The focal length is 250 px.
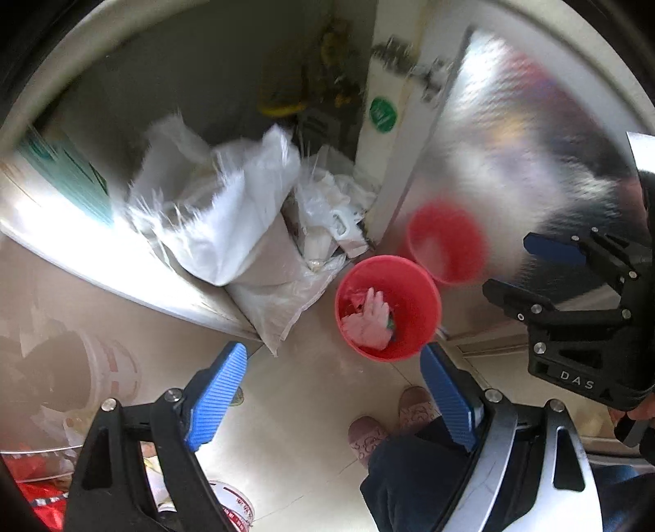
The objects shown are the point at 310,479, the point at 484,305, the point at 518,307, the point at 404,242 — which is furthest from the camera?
the point at 310,479

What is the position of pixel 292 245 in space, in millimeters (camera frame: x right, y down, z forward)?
(-88, -66, 569)

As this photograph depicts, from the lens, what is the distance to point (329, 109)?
38.6cm

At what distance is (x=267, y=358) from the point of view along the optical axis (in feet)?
2.251

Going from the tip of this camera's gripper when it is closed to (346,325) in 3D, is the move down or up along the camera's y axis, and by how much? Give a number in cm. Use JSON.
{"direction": "down", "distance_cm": 10.4}

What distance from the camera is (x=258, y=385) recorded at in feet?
2.165

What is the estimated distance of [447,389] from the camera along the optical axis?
7.9 cm

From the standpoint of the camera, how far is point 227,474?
0.553m

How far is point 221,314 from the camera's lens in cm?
37.3

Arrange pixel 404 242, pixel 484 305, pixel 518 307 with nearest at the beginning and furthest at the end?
pixel 518 307, pixel 484 305, pixel 404 242

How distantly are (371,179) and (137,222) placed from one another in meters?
0.387

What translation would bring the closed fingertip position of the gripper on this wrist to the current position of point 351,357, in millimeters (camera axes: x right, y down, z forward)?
(61, 207, 566)

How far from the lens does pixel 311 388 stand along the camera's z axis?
664 millimetres

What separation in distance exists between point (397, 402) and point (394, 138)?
67.7 cm

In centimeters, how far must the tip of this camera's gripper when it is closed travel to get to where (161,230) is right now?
19.0

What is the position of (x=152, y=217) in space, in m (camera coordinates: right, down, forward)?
(-0.174, -0.055, 0.194)

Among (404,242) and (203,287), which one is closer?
(203,287)

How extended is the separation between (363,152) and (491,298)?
1.146ft

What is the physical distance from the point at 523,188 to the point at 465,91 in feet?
0.416

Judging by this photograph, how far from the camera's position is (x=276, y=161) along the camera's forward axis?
0.738 ft

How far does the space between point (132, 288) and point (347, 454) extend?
0.717 meters

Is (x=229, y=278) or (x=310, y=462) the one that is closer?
(x=229, y=278)

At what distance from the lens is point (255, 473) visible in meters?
0.564

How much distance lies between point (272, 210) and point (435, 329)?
401mm

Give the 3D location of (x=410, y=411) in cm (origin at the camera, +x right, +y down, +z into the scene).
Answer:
(22.3, 38.5, 60.0)

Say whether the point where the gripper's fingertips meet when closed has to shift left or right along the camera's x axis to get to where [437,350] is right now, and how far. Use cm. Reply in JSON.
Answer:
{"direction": "right", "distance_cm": 4.7}

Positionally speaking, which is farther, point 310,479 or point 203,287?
point 310,479
